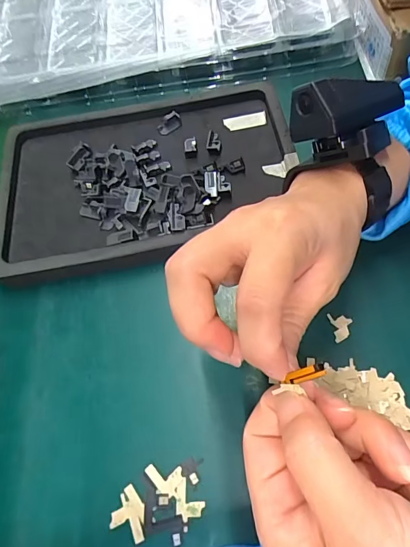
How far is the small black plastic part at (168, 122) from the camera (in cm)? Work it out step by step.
Edge pixels: (157, 130), (180, 116)
Physical span ≈ 2.4 cm
Span in the image = √((180 - 157)² + (130 - 116)²) = 27 px
Focal length ≈ 390 px
Depth = focal length × physical span / span in the image = 390 × 2.4 / 27 = 34.7 cm
